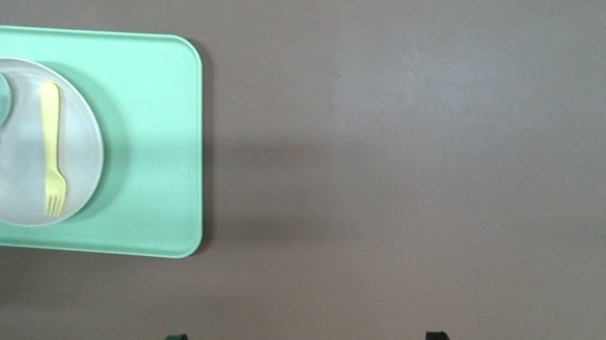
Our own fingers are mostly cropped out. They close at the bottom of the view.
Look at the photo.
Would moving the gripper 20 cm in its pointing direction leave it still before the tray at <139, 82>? Yes
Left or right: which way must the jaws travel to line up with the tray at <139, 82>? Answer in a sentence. In the photo, the tray at <139, 82> is found to the left of the gripper.
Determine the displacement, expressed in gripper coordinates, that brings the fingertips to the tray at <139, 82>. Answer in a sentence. In the end effector's frame, the offset from the fingertips to the tray at <139, 82> is 21.5 cm to the left, 15.4 cm up and 32.7 cm forward.
